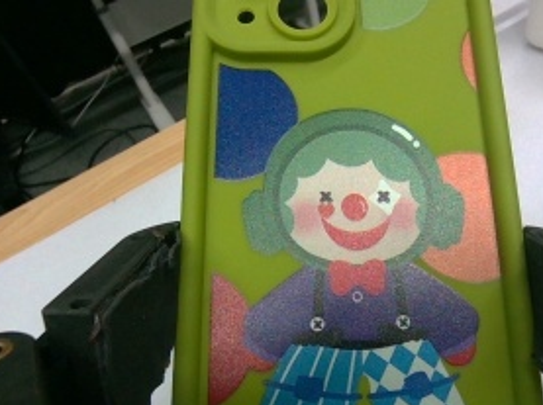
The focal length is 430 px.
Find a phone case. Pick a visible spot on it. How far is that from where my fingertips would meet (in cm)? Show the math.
Where the fingertips would meet: pixel (346, 263), depth: about 11.4 cm
Phone case: pixel (353, 366), depth: about 7.9 cm
Forward = object depth - fingertip depth = 7.9 - 11.4 = -3.5 cm
Right of the fingertips: about -0.1 cm
Down from the fingertips: about 1.7 cm
Total distance = sqrt(forward^2 + right^2 + down^2) = sqrt((-3.5)^2 + (-0.1)^2 + 1.7^2) = 3.9 cm
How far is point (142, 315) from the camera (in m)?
0.071
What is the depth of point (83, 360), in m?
0.062
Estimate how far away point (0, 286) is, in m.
0.322
